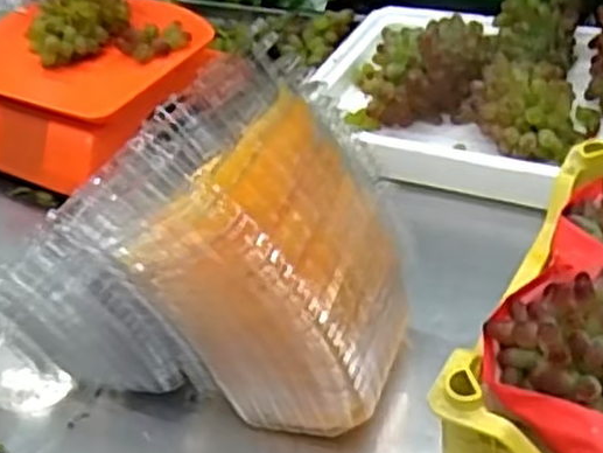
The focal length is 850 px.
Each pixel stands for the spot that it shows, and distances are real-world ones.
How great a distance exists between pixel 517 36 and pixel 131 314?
55.0 centimetres

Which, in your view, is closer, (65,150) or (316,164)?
(316,164)

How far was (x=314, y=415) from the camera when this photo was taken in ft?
2.065

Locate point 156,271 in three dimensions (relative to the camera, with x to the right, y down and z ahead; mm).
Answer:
(-98, 30, 578)

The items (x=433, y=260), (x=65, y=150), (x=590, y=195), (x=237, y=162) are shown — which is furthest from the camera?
(x=65, y=150)

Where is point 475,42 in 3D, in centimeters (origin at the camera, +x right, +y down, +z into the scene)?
(19.3, -20.4, 93.3)

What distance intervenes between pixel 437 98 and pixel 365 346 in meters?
0.384

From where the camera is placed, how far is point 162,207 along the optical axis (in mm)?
542

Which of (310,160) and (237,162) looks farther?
(310,160)

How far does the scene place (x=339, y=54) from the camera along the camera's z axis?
1031 mm

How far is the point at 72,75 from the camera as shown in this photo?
0.942 meters

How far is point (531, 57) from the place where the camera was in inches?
35.60

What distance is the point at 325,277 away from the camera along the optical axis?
578 mm

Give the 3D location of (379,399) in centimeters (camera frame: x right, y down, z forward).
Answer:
(6.0, 13.4, 65.3)

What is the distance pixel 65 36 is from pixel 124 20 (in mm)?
77

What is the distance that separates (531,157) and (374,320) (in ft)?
1.026

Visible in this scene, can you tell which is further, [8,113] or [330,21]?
[330,21]

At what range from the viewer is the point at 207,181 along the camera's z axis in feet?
1.736

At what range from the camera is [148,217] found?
1.800 ft

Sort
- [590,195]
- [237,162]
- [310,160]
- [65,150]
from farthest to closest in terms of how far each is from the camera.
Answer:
[65,150] > [590,195] > [310,160] > [237,162]

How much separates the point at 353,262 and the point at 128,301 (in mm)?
169

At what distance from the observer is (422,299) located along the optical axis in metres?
0.742

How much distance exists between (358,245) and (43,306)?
0.799ft
